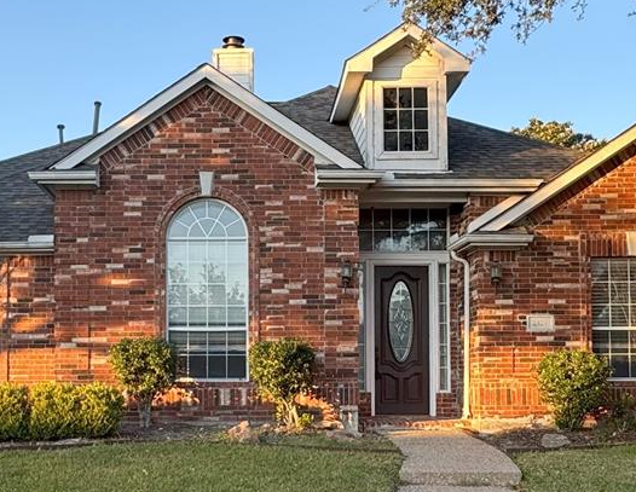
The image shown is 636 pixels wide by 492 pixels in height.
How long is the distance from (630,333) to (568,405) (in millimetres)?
1832

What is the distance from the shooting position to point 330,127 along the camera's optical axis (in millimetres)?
15374

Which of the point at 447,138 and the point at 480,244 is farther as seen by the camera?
the point at 447,138

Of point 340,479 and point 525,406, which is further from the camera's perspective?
point 525,406

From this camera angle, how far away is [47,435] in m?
10.6

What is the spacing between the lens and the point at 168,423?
38.7 ft

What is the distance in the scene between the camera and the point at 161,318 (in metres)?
12.0

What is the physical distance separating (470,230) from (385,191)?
143 centimetres

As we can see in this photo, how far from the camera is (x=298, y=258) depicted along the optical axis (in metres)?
12.1

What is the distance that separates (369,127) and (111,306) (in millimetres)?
4819

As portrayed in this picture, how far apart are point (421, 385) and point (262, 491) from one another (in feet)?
18.9

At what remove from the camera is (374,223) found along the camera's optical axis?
1345 centimetres

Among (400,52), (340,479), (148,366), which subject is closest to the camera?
(340,479)

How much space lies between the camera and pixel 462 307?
13.1m

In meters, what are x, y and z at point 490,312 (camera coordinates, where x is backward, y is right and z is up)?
(-12.34, 2.40, -0.93)

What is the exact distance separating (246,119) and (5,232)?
404 cm

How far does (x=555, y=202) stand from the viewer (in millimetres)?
12536

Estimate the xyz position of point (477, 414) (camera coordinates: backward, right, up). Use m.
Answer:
(-12.35, 2.23, -2.37)

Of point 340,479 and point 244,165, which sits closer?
point 340,479

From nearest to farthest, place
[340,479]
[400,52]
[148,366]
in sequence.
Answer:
1. [340,479]
2. [148,366]
3. [400,52]

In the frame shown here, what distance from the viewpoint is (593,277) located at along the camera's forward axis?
1273cm

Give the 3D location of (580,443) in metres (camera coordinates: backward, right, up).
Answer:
(-11.09, 3.28, -2.47)

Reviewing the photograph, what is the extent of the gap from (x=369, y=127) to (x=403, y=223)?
61.8 inches
